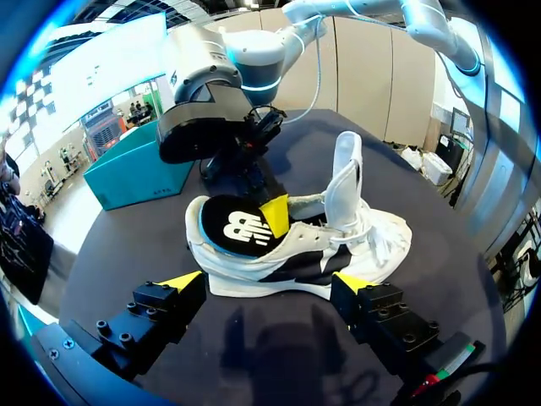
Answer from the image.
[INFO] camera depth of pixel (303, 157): 45.2cm
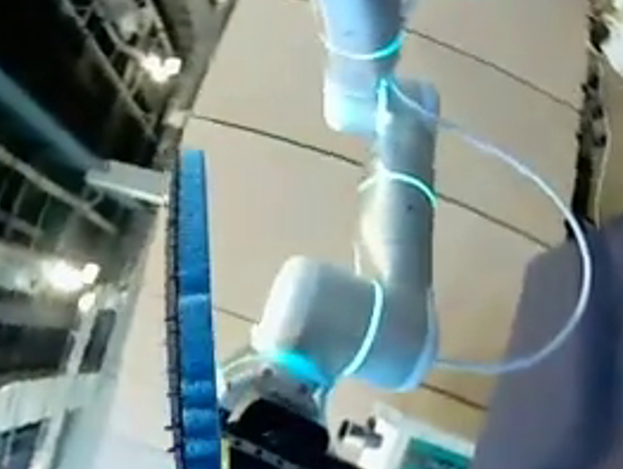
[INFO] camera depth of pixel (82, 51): 551.2cm
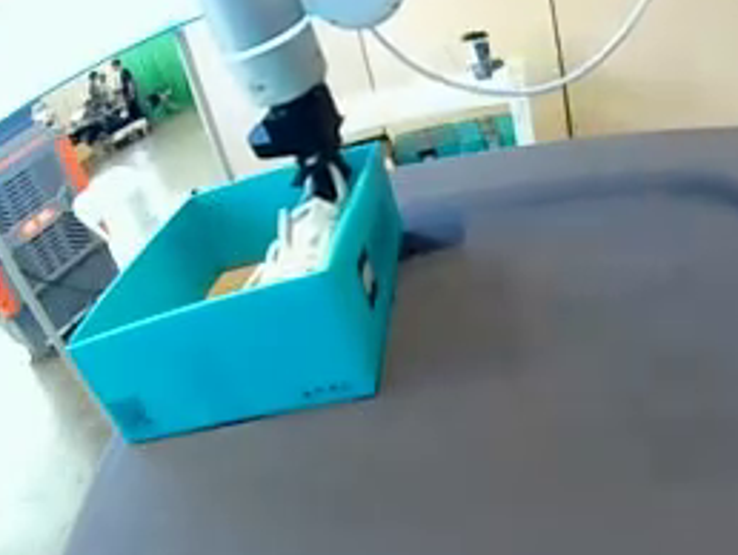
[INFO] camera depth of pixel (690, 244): 65.1cm
